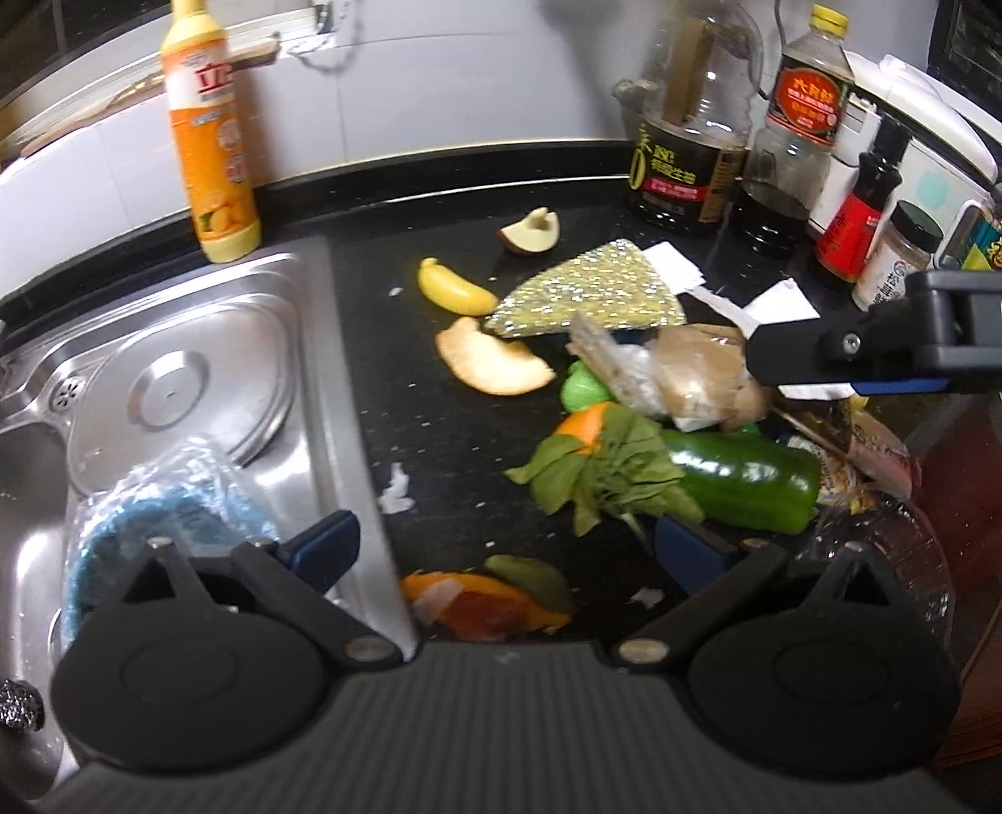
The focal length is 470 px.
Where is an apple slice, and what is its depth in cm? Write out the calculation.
Position in the image: (530, 232)
Edges: (523, 217), (543, 253)
Span in the image = √((543 − 523)² + (253 − 217)²) = 41 px
Physical span ≈ 3.2 cm
Distance = focal length × physical span ÷ span in the image = 470 × 3.2 ÷ 41 = 36.7 cm
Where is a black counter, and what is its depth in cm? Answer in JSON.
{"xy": [439, 451], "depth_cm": 24.1}
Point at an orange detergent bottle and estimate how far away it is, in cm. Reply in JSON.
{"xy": [213, 144], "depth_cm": 26.1}
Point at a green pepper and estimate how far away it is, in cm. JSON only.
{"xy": [739, 479], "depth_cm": 19.3}
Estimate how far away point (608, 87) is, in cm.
39.5
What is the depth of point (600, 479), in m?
0.195
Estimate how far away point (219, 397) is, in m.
0.268
